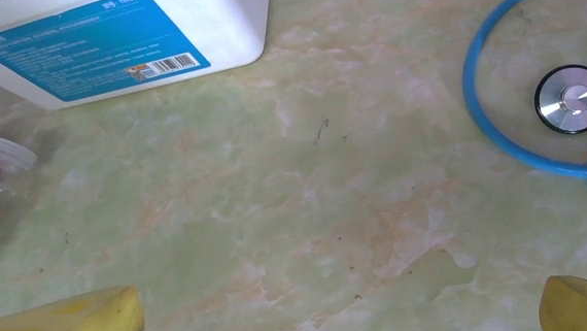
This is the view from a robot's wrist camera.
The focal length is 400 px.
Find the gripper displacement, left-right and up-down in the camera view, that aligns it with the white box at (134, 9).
left by 0.160m, up by 0.036m
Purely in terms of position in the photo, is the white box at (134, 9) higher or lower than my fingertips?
higher
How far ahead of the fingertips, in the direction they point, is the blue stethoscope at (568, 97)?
approx. 0.179m
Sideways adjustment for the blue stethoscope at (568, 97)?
right by 0.152m
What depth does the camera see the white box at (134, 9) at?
approx. 0.318m
